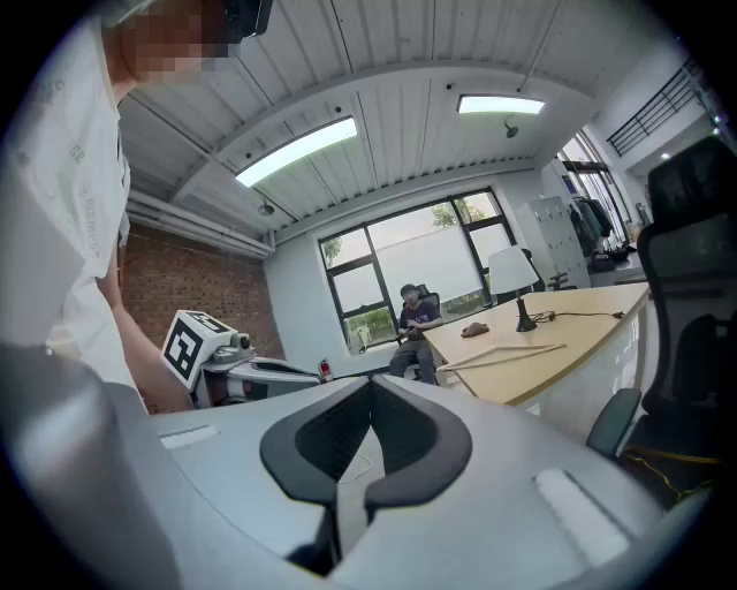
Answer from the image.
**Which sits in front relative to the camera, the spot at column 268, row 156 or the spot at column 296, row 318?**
the spot at column 268, row 156

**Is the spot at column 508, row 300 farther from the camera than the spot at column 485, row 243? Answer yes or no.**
no

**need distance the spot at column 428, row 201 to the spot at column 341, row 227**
around 1.69 m

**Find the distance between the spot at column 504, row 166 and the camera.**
around 2.41 m

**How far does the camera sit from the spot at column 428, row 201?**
around 2.93 m

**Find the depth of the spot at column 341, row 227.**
around 3.04 m

